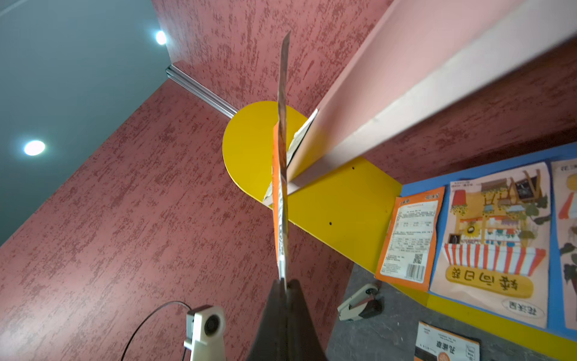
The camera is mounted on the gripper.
Looking through the camera, the spot at column 469, row 201 is about 30.7 centimetres away.
The distance from the camera to the spot at column 495, row 301 is 22.4 centimetres.
The depth of the spot at column 157, row 315 exceeds that of the spot at column 230, row 144 by 20.2 centimetres.
The camera is separated from the spot at column 192, row 276 by 63.8 centimetres.
